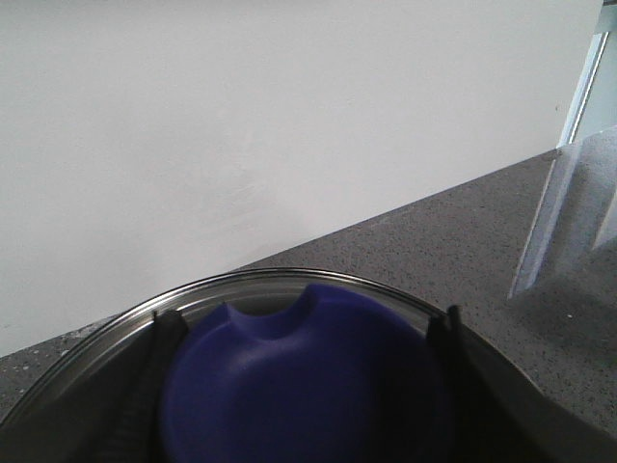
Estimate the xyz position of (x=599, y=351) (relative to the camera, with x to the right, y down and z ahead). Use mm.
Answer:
(222, 108, 366)

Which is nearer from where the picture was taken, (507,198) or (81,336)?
(81,336)

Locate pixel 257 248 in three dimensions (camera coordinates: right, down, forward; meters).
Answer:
(-0.050, 0.037, 0.457)

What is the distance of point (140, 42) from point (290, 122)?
13.8cm

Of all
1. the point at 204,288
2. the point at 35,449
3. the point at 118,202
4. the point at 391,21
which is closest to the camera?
the point at 35,449

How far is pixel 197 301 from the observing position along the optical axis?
15.8cm

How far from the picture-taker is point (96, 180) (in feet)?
1.109

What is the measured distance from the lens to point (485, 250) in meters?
0.478

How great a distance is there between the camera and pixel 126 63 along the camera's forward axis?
0.314 m

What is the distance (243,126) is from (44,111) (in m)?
0.141

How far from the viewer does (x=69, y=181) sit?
0.328 meters

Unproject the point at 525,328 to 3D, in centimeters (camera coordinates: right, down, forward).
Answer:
(17.6, 9.6, 38.8)

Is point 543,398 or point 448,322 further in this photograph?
point 448,322

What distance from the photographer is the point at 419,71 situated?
1.520 ft

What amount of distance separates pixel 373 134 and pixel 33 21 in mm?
296

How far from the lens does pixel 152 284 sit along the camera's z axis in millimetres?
409

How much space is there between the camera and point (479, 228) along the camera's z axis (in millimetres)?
510

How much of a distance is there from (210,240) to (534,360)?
27.9 centimetres

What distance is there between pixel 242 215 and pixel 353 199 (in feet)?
0.421

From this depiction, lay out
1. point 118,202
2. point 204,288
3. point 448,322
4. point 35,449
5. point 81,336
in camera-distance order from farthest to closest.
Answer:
point 81,336 > point 118,202 > point 204,288 > point 448,322 > point 35,449

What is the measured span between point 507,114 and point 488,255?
19.8 cm

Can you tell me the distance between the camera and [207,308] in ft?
0.515

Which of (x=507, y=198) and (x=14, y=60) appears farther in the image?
(x=507, y=198)
